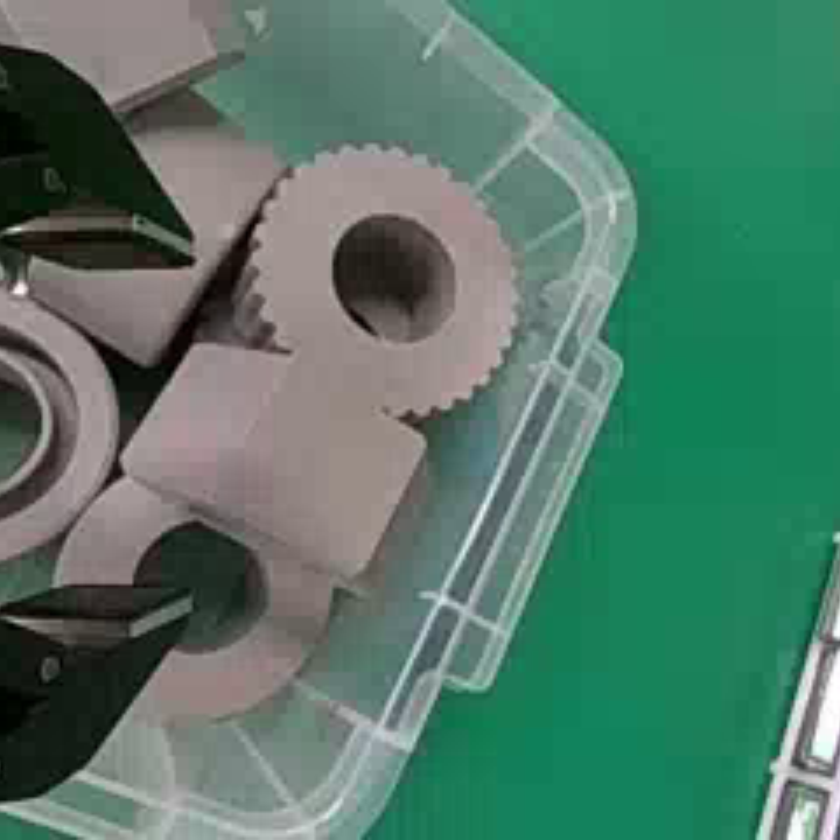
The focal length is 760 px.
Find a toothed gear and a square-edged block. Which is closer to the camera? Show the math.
Toothed gear: pixel (383, 288), depth ≈ 33.1 cm
Square-edged block: pixel (218, 169), depth ≈ 26.6 cm
Compare the depths: 26.6 < 33.1
Closer: square-edged block
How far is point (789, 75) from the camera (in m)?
0.582
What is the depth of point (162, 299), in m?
0.274
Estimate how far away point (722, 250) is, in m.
0.522
